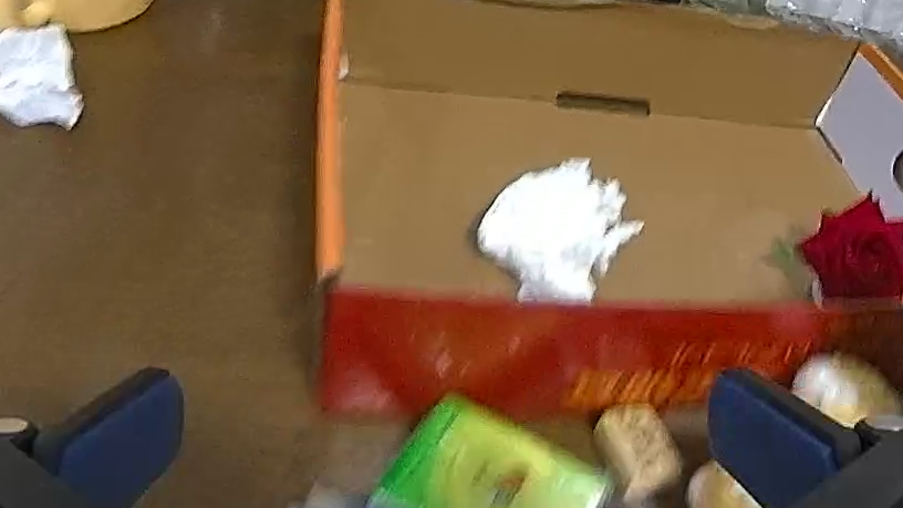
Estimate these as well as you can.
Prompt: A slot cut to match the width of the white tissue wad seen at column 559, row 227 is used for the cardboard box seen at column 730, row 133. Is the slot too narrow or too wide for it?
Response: Too narrow

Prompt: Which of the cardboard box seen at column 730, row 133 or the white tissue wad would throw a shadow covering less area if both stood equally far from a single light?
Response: The white tissue wad

